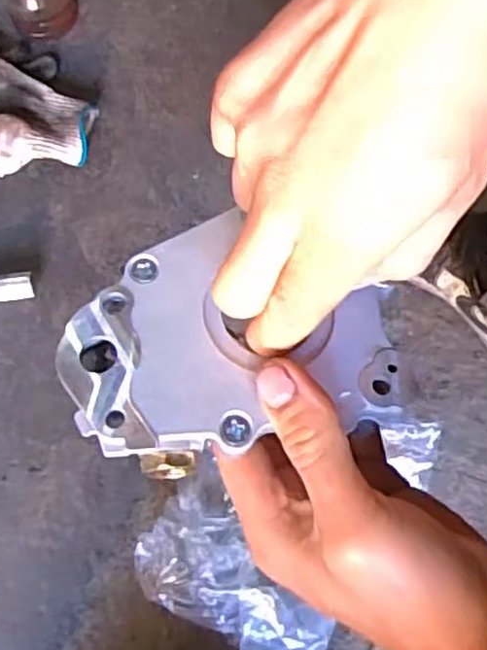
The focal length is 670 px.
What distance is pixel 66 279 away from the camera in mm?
587

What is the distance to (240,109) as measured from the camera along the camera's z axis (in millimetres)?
215

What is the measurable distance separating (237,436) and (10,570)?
1.136 ft

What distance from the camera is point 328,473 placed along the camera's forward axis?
0.238 m

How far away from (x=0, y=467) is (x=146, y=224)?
24.3 cm

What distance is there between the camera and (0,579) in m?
0.520

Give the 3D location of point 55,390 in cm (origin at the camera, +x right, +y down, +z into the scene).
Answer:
(-15.5, 5.2, 56.1)

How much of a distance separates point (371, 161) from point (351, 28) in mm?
40

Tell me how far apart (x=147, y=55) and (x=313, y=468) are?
56.4 cm

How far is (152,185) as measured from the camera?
2.103 feet

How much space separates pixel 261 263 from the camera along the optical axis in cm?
22.9

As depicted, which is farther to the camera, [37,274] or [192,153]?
[192,153]

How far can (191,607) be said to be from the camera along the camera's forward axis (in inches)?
19.46

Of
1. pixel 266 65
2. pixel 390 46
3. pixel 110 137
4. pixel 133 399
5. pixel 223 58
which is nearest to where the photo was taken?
pixel 390 46

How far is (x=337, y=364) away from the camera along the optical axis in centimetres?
27.2

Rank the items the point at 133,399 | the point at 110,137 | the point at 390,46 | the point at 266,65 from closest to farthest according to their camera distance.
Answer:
the point at 390,46
the point at 266,65
the point at 133,399
the point at 110,137

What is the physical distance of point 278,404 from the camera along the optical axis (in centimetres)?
25.1

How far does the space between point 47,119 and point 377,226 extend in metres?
0.487

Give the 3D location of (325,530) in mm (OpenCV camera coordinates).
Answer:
(26, 66, 232)

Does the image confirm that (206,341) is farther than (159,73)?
No

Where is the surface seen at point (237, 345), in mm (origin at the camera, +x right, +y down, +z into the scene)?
(-3, 7, 270)

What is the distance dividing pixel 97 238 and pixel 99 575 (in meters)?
0.278

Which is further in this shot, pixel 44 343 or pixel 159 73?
pixel 159 73
